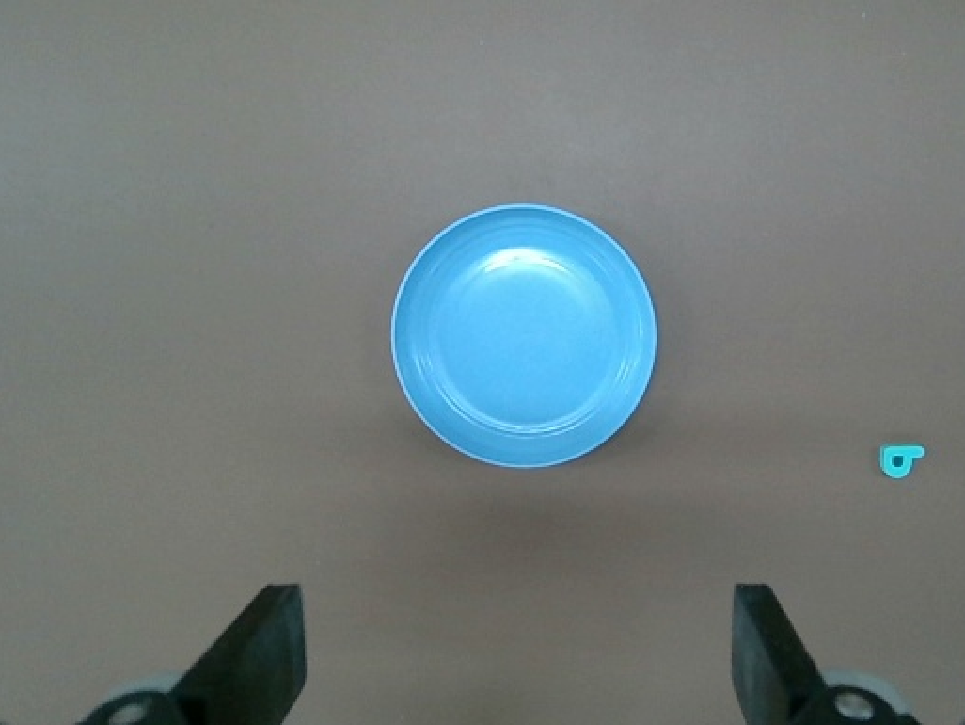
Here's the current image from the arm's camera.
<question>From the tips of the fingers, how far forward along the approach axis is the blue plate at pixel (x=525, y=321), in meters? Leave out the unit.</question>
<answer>0.400</answer>
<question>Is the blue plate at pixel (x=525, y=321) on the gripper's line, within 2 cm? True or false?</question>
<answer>false</answer>
